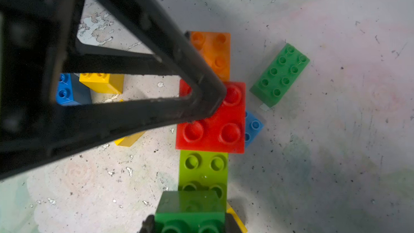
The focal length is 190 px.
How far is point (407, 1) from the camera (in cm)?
25.2
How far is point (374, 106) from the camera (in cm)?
22.7
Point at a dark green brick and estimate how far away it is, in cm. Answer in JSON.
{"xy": [190, 207], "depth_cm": 9.1}
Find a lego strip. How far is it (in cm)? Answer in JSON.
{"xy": [202, 170], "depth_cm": 11.3}
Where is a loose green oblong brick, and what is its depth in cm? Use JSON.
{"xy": [279, 75], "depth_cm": 21.7}
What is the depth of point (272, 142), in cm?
22.2
